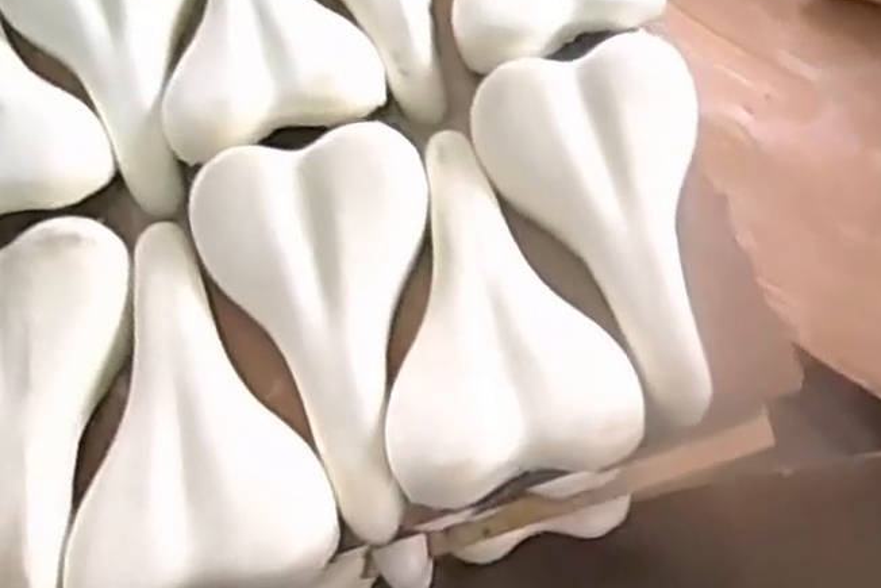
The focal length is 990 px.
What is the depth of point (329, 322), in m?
0.614
